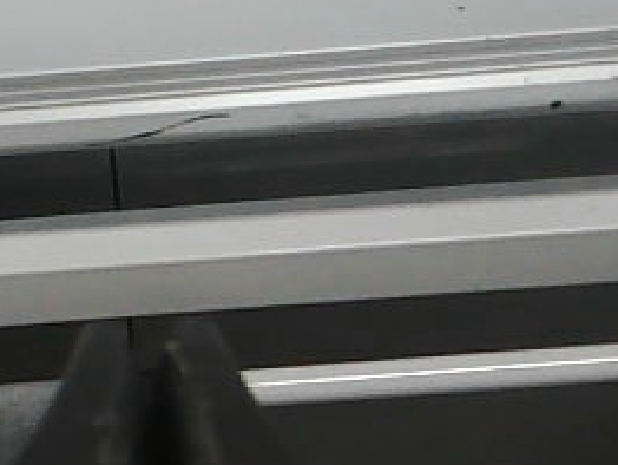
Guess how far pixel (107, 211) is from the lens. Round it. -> About 29 cm from the camera.
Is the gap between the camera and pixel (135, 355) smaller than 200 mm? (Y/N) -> Y.
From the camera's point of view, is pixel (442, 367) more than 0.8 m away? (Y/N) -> N.
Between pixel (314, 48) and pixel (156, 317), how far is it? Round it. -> Best guess: 9 cm.
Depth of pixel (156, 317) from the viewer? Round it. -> That's 30 cm.
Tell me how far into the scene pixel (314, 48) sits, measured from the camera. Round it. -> Estimated at 25 cm.
